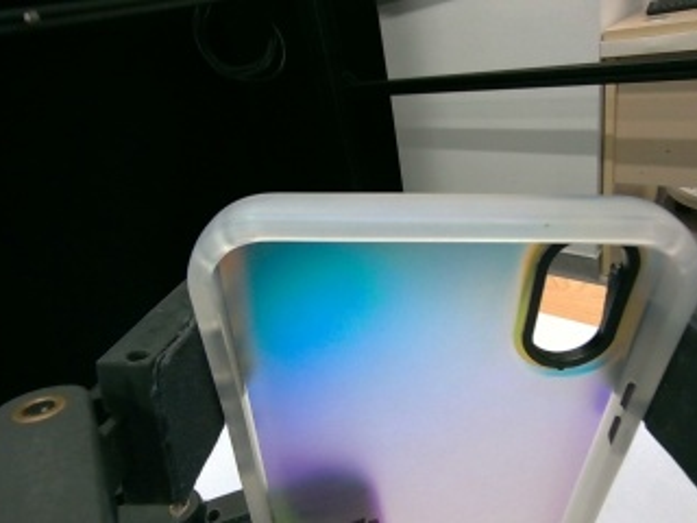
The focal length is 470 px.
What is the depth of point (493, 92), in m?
1.485
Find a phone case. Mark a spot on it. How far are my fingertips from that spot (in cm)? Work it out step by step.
Where the fingertips would meet: at (421, 288), depth ≈ 11.2 cm
Phone case: at (410, 419), depth ≈ 8.1 cm
Forward = object depth − fingertip depth = 8.1 − 11.2 = -3.1 cm
Right of the fingertips ≈ -0.4 cm
Down from the fingertips ≈ 2.1 cm
Total distance = √(forward² + right² + down²) = √((-3.1)² + (-0.4)² + 2.1²) = 3.8 cm
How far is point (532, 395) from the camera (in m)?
0.079
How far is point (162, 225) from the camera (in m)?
1.311
